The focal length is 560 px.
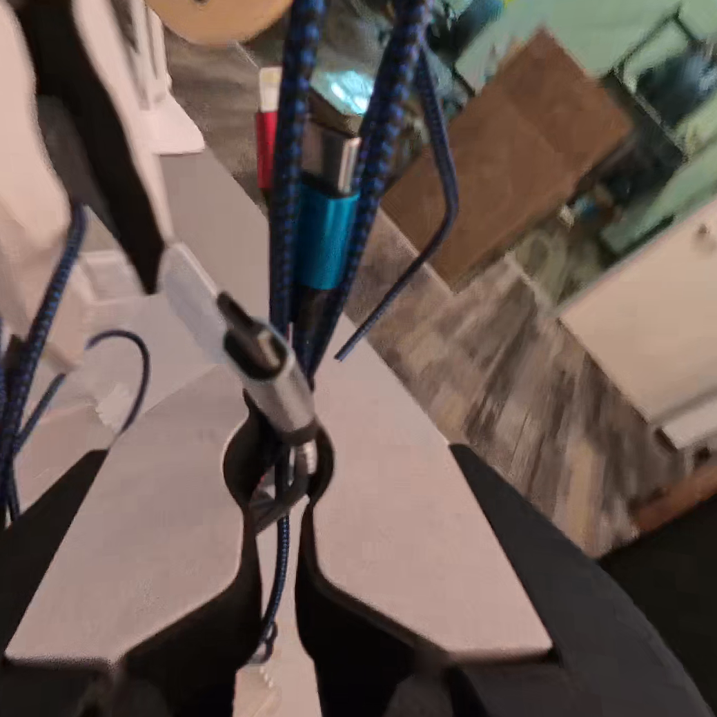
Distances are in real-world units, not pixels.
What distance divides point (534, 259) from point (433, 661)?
4.625 metres

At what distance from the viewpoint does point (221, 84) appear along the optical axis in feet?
7.943

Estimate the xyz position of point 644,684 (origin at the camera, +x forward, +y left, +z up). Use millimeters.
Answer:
(64, -31, -36)

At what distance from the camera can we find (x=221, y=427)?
0.098 m

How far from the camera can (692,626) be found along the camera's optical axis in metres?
0.625

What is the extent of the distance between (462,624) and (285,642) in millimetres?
236

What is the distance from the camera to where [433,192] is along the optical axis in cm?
269.0

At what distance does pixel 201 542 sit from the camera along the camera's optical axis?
75 millimetres

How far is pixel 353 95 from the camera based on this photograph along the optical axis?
311.7 centimetres

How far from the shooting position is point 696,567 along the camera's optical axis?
613mm

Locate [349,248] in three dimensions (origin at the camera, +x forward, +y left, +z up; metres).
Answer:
(0.102, 0.003, 0.020)

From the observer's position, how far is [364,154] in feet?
0.306

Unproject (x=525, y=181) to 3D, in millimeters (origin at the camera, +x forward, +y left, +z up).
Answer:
(2528, -676, 740)

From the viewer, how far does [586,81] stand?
233.4cm
